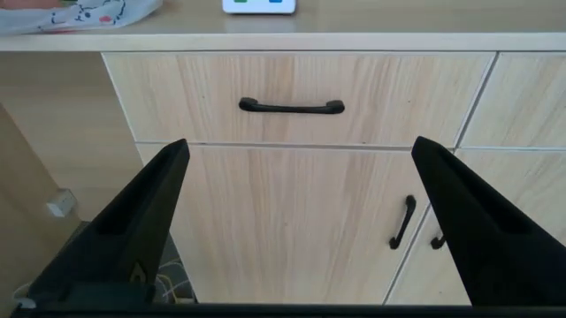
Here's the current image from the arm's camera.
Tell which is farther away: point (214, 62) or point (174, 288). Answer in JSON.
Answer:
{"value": "point (174, 288)"}
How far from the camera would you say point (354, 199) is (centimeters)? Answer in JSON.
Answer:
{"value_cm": 49.8}
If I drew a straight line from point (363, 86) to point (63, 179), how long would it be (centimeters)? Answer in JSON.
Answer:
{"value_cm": 125.4}
